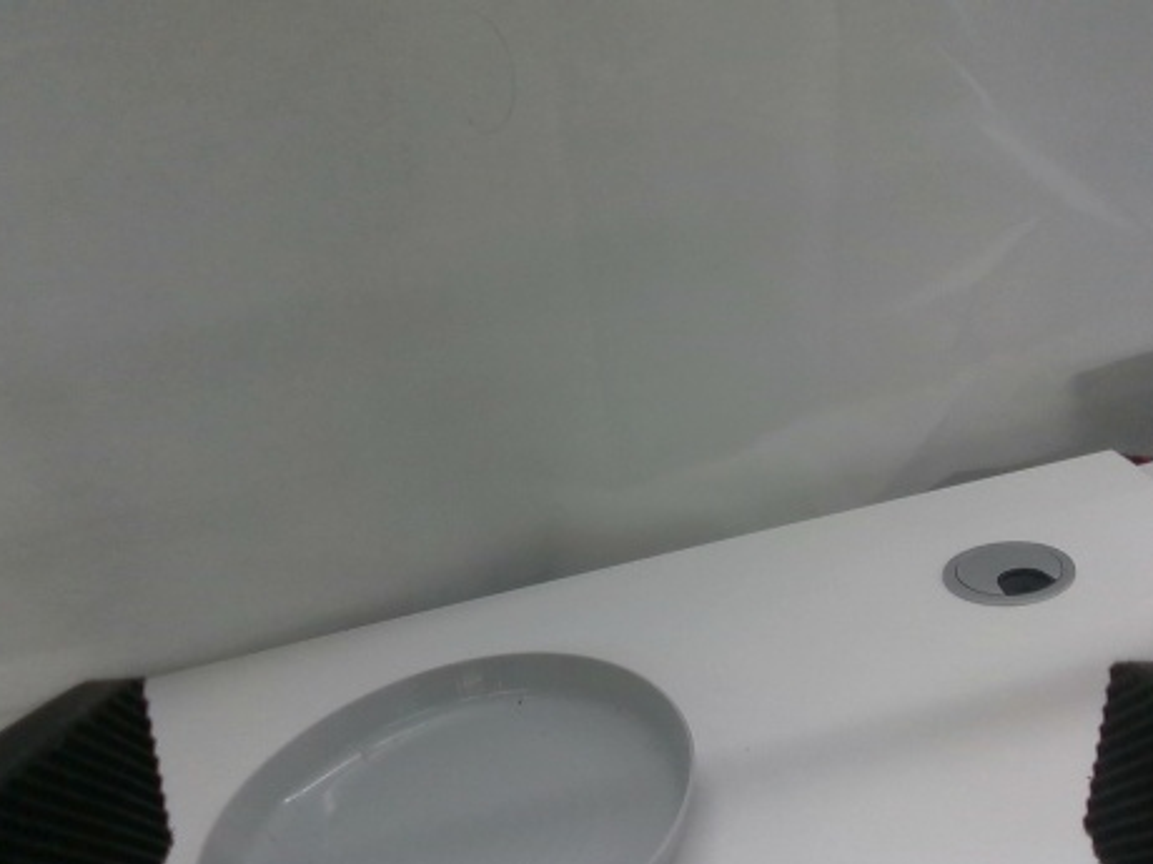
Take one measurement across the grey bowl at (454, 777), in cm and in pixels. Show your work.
Real span ≈ 18.1 cm
Edge pixels: (251, 777), (690, 777)
Apparent span = 690 - 251 = 439 px
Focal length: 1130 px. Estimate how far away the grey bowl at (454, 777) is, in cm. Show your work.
Distance = focal length · real span / apparent span = 1130 · 18.1 / 439 = 46.6 cm
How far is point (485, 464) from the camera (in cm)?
61.0
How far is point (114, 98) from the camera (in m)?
0.524
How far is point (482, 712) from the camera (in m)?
0.505
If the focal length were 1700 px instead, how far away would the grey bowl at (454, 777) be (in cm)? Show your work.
Distance = focal length · real span / apparent span = 1700 · 18.1 / 439 = 70.1 cm
